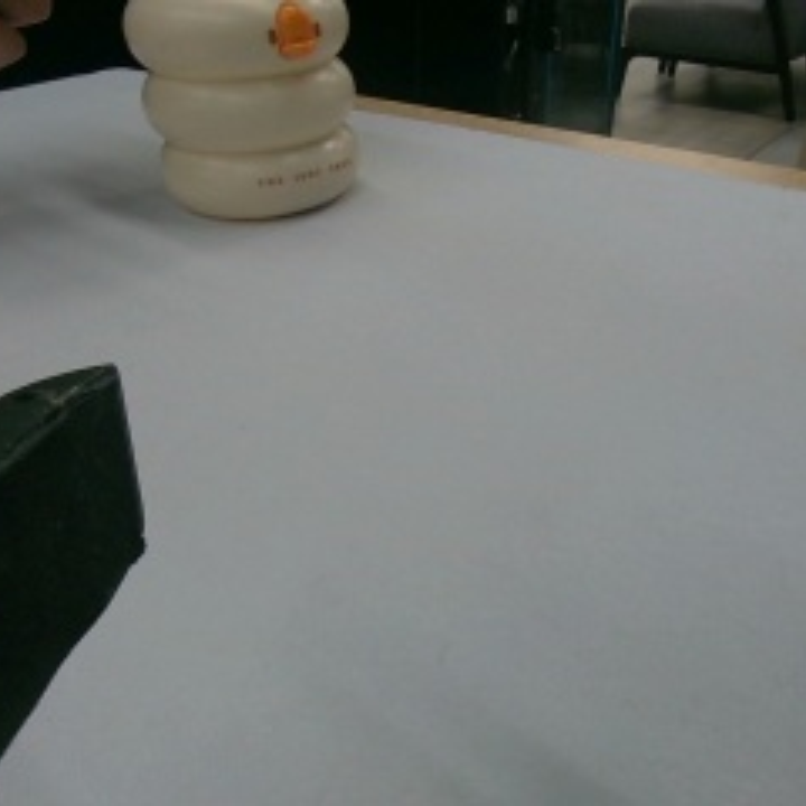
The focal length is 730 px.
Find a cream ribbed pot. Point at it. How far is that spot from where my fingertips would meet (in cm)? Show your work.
Where the fingertips would meet: at (503, 445), depth ≈ 11.2 cm
Cream ribbed pot: at (243, 105), depth ≈ 32.8 cm
Forward = object depth - fingertip depth = 32.8 - 11.2 = 21.6 cm
Right of the fingertips ≈ -10.0 cm
Down from the fingertips ≈ -14.0 cm
Total distance = sqrt(forward^2 + right^2 + down^2) = sqrt(21.6^2 + (-10.0)^2 + (-14.0)^2) = 27.6 cm
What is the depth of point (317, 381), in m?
0.25
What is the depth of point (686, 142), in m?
2.82
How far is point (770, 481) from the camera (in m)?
0.20
